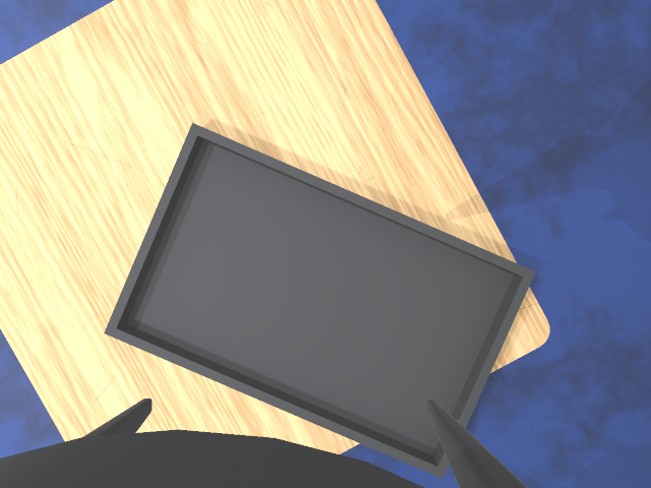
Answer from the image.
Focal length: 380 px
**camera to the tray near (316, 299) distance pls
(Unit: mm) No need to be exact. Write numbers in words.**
Two hundred fifty-three millimetres.

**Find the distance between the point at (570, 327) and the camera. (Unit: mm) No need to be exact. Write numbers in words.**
Two hundred fifty-six millimetres.

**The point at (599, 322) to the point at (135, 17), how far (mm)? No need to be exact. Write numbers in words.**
Three hundred sixty-eight millimetres.

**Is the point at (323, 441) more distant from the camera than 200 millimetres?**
Yes.

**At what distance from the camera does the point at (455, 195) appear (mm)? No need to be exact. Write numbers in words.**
Two hundred fifty-three millimetres.

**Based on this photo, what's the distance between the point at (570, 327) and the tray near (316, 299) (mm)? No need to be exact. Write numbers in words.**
One hundred seventy millimetres.

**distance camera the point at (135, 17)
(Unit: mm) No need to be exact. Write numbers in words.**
Two hundred fifty-one millimetres.

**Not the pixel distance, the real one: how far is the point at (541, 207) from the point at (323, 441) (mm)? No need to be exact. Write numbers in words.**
Two hundred fourteen millimetres.

